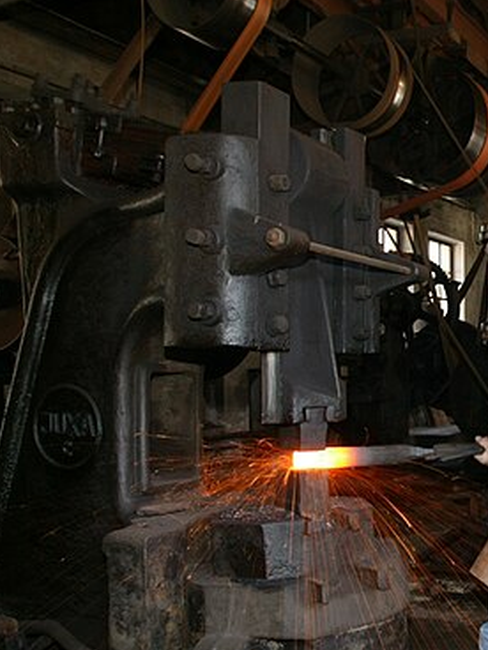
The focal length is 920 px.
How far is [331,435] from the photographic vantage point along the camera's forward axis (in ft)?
20.6

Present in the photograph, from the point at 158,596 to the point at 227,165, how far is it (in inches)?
40.1

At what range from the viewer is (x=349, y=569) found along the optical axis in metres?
2.23

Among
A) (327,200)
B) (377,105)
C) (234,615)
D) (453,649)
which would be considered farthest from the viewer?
(377,105)

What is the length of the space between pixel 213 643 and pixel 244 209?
99 cm

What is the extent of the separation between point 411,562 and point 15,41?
342 centimetres

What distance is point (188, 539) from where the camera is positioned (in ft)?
7.35

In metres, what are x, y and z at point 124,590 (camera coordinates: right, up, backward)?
(-0.28, -0.63, -2.15)

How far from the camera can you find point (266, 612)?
2051mm

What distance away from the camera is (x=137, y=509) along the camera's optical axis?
2362 millimetres

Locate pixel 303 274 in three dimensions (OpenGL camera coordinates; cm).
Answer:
(15, 13, -234)

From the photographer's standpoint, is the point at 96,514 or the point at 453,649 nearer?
the point at 96,514

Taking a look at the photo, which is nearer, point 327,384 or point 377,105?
point 327,384

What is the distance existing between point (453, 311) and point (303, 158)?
13.2 feet

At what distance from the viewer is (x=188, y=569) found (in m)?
2.23

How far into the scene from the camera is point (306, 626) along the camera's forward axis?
6.65 ft

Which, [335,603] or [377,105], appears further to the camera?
[377,105]

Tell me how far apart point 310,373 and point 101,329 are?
561 millimetres

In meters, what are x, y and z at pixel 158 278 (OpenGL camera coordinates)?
(-0.22, 0.12, -2.33)

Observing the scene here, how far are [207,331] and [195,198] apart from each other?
1.00ft

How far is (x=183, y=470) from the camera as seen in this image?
2.62 metres

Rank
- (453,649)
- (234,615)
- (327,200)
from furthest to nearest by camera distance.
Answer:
(453,649)
(327,200)
(234,615)

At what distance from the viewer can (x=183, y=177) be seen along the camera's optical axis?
214 cm
